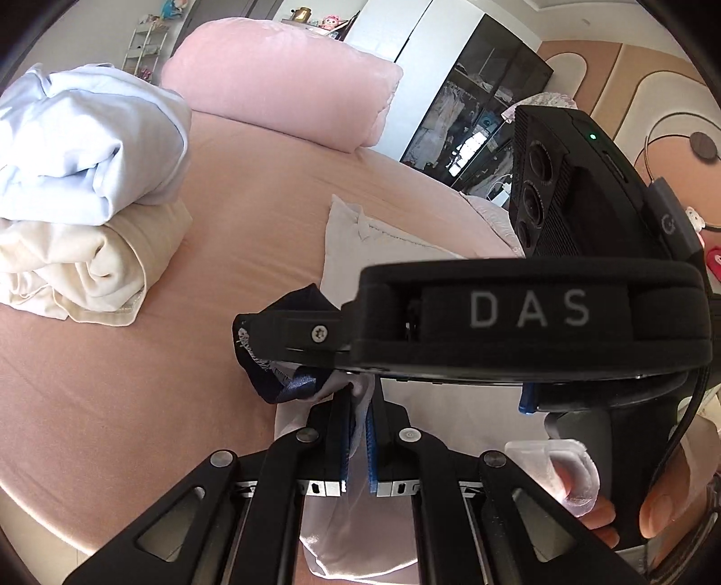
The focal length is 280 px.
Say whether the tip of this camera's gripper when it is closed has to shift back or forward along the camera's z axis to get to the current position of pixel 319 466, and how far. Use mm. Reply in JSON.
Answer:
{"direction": "back", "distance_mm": 61}

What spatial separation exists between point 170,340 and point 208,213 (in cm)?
17.1

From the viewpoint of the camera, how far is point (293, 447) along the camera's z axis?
72 millimetres

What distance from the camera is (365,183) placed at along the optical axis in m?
0.590

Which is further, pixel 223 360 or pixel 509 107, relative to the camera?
pixel 509 107

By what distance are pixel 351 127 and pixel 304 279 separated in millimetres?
705

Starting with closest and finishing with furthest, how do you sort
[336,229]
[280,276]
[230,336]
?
[230,336] → [280,276] → [336,229]

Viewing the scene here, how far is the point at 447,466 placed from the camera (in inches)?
2.48

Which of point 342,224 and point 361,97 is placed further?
point 361,97

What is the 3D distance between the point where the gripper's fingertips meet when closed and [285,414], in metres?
0.043

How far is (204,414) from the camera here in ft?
0.390

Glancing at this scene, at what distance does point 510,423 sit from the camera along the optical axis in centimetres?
20.5

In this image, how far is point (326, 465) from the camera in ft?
0.230

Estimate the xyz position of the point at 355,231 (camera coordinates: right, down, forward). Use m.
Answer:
(-0.002, -0.099, 0.349)

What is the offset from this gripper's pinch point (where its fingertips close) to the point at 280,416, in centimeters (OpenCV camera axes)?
(-4.0, 2.2, 0.3)

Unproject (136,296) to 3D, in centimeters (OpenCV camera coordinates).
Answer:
(-12.4, -0.7, 12.1)

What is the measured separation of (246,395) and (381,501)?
0.308 feet

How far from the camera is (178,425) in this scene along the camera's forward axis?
0.107 m

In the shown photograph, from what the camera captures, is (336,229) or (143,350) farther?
(336,229)

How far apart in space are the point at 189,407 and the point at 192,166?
0.365m

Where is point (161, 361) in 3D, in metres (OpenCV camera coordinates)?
(-0.110, 0.030, 0.126)

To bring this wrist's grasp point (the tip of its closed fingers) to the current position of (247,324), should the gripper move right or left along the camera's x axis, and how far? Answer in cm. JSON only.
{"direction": "left", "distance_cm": 3.8}

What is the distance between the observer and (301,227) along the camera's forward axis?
12.11 inches

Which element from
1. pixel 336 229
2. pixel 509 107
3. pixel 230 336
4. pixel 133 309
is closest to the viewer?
pixel 133 309

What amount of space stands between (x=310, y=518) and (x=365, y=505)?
30mm

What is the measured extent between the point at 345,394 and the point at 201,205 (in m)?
0.270

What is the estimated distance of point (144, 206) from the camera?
0.403ft
